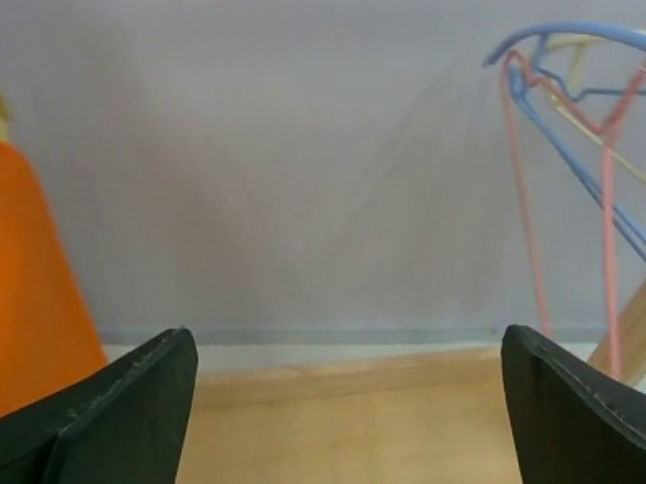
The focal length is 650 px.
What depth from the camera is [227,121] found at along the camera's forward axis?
0.607 m

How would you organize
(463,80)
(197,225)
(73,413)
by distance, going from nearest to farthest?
(73,413) → (463,80) → (197,225)

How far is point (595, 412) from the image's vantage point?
0.094 m

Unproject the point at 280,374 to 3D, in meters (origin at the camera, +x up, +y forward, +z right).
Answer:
(-0.147, 0.713, -0.047)

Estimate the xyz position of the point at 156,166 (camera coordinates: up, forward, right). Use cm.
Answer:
(7.4, 63.9, -16.3)

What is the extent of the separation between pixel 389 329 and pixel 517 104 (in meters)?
0.350

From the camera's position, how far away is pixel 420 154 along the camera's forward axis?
64.7cm

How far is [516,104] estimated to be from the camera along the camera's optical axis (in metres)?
0.610

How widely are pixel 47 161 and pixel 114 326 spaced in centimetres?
25.6

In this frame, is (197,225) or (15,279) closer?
(15,279)

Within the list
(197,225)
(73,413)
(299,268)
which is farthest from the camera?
(299,268)

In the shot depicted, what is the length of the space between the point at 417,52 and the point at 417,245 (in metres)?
0.242

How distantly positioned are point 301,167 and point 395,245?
15.6 centimetres

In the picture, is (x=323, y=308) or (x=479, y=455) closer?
(x=479, y=455)

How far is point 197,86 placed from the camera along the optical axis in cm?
58.0

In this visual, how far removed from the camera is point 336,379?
0.726m

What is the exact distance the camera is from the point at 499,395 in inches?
29.88

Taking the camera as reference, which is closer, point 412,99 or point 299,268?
point 412,99

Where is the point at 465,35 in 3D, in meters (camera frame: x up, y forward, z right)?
(0.178, 0.558, 0.123)

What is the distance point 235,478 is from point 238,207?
0.283 m

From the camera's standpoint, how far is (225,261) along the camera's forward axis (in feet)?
2.416

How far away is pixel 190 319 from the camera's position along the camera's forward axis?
2.639ft

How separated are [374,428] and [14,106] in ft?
1.601
